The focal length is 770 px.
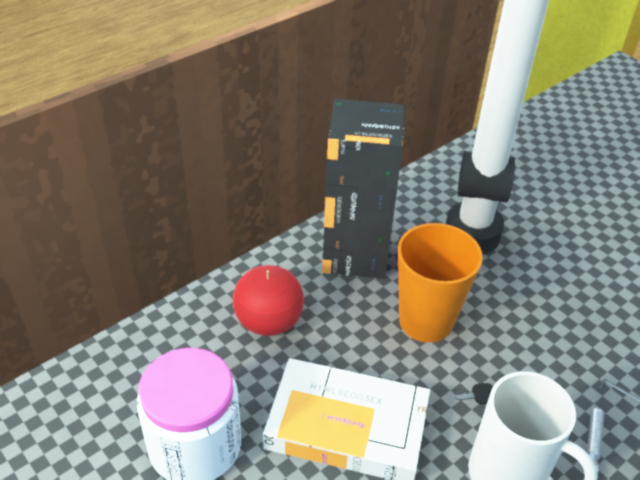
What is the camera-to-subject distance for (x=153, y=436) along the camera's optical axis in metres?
0.665

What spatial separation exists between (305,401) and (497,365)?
0.216 meters

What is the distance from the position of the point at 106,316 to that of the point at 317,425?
23.87 inches

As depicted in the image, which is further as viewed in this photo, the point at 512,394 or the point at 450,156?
the point at 450,156

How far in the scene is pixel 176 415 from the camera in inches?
25.54

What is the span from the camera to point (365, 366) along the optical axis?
2.673ft

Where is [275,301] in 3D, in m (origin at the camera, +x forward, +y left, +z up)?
(0.793, 0.046, -0.063)

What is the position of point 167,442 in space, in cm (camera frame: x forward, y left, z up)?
(65.9, 13.0, -17.2)

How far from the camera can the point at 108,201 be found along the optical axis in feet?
3.598

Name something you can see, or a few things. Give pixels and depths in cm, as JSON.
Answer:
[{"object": "key", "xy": [478, 393], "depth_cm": 79.1}]

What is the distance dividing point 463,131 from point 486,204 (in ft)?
2.558

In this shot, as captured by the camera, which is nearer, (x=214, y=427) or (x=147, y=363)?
(x=214, y=427)

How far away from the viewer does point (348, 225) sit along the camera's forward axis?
850 millimetres

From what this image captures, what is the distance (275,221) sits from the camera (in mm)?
1384

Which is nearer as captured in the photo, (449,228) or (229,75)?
(449,228)

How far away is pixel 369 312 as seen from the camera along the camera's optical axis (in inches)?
34.16

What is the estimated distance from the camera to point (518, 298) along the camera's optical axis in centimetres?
89.0

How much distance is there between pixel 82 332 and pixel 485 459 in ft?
2.439
